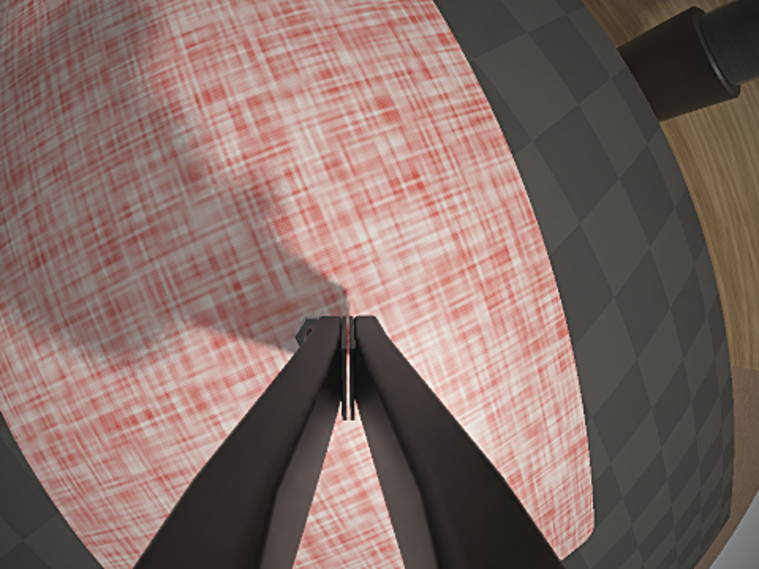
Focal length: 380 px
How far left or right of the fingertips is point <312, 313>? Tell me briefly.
Roughly 1.2 centimetres left.
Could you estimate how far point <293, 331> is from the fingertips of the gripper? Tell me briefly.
About 2.1 centimetres.
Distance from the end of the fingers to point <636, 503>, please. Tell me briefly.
Approximately 24.7 centimetres.
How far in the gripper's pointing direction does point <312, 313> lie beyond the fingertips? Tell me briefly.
1.2 centimetres.
